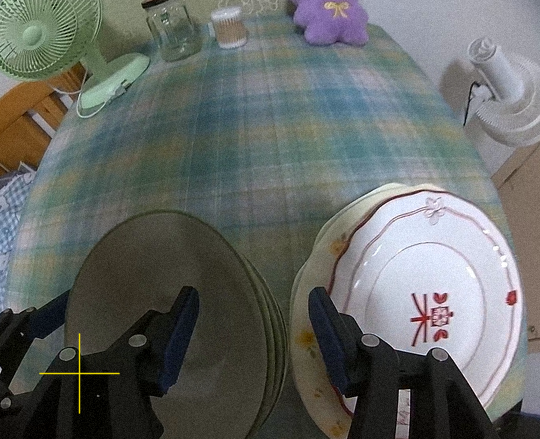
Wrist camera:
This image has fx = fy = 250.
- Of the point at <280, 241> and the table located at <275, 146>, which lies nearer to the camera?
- the point at <280, 241>
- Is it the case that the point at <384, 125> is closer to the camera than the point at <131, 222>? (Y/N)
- N
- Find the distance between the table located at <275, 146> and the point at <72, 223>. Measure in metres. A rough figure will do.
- 0.26 m
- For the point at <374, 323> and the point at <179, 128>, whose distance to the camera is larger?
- the point at <179, 128>
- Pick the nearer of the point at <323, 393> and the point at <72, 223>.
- the point at <323, 393>
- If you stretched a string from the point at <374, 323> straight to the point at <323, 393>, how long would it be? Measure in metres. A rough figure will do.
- 0.06 m
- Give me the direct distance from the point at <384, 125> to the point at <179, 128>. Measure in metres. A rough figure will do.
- 0.25 m
